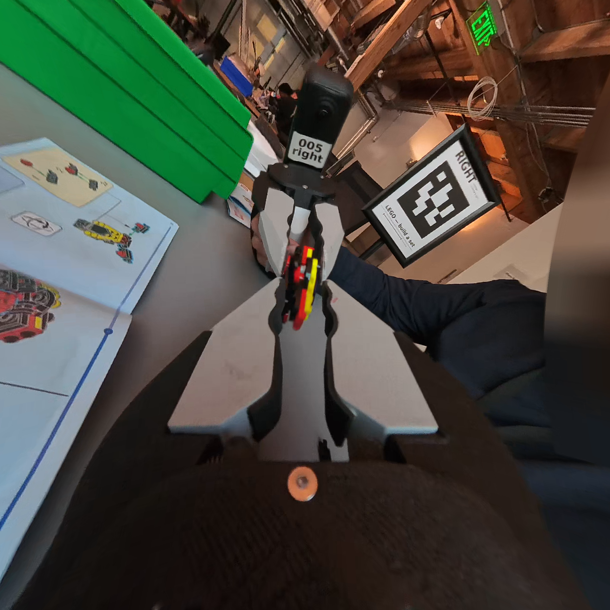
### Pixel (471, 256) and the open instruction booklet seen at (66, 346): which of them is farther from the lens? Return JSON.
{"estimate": "pixel (471, 256)"}

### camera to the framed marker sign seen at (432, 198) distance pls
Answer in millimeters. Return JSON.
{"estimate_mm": 728}

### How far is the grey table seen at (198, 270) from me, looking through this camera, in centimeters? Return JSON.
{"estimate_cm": 22.7}

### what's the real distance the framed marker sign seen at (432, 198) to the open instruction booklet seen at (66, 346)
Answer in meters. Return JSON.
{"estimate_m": 0.840}

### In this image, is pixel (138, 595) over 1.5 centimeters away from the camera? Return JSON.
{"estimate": true}

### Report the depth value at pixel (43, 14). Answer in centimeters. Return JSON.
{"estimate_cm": 19.6}

